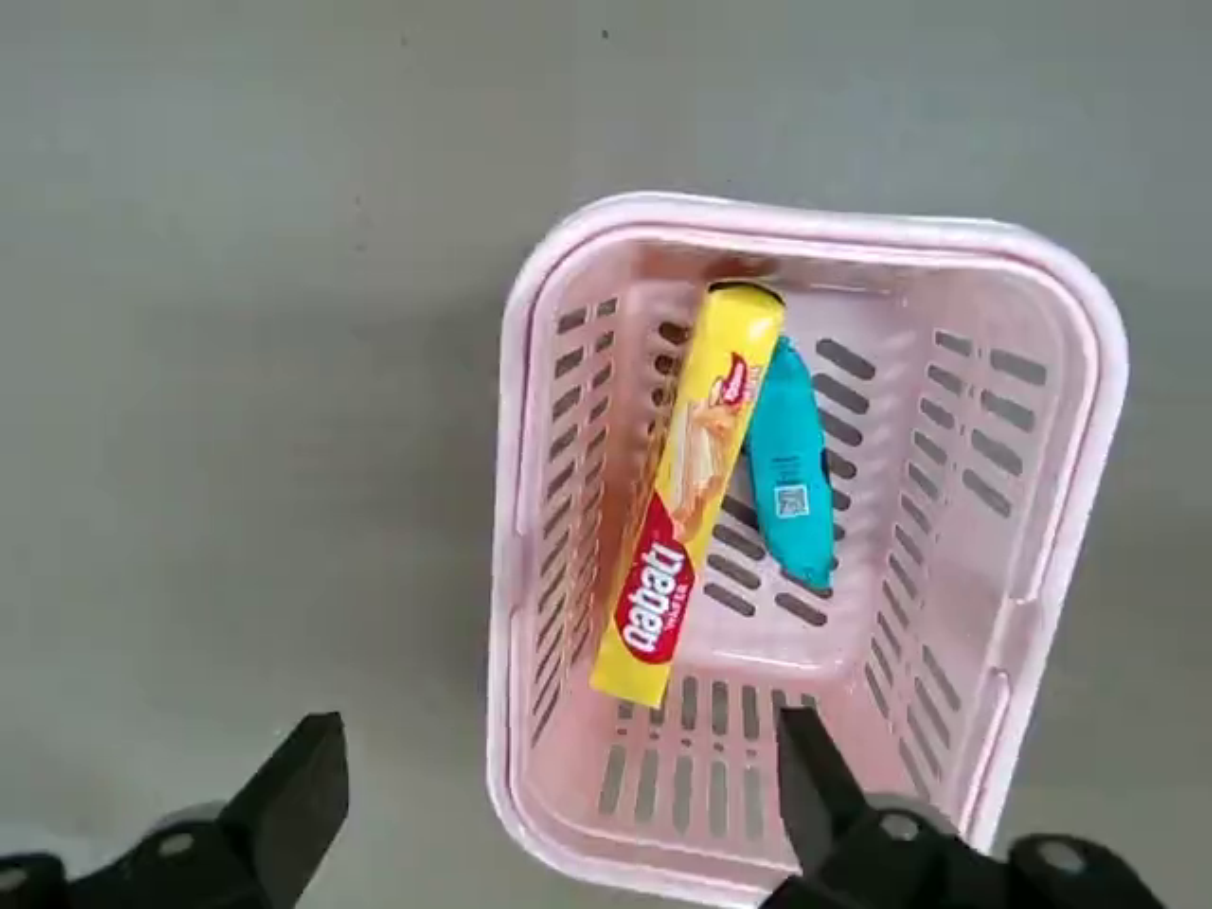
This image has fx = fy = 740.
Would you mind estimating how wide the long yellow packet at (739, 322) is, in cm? 3.0 centimeters.
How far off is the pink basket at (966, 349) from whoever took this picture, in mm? 313 millimeters.
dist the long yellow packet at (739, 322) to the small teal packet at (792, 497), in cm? 10.5 centimeters.
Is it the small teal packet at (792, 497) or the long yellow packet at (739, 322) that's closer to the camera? The long yellow packet.
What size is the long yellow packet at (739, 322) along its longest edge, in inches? 7.8 inches.
